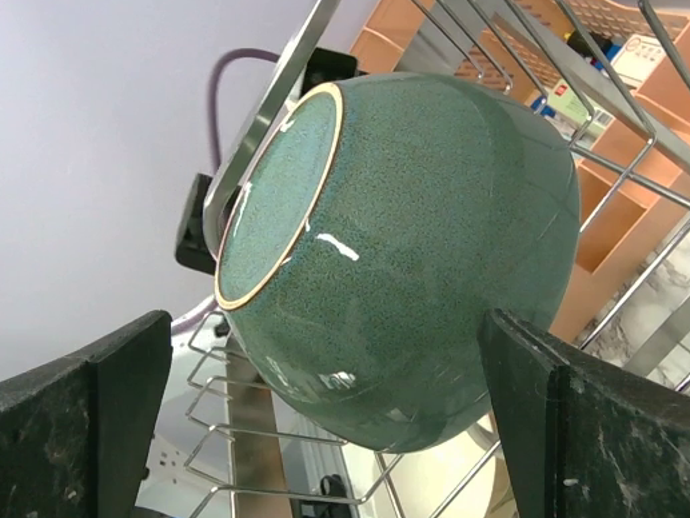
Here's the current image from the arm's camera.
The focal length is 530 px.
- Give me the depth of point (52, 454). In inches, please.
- about 3.4 inches
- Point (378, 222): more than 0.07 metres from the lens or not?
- yes
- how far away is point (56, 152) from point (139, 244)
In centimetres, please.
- about 16.2 centimetres
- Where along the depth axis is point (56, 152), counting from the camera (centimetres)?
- about 67.3 centimetres
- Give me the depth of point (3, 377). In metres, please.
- about 0.819 metres
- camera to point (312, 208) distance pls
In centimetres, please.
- about 15.7 centimetres
